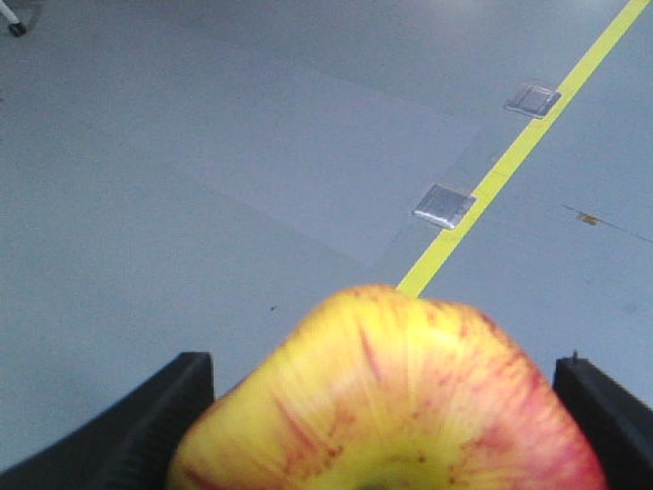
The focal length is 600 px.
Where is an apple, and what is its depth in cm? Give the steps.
Position in the image: (397, 432)
Opposite edges: (197, 422), (573, 422)
Apparent span = 573 - 197 = 376 px
Physical span ~ 6.3 cm
Distance = focal length * physical span / apparent span = 600 * 6.3 / 376 = 10.1 cm
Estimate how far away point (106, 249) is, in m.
1.552
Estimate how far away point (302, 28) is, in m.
2.096
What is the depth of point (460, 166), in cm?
155.7
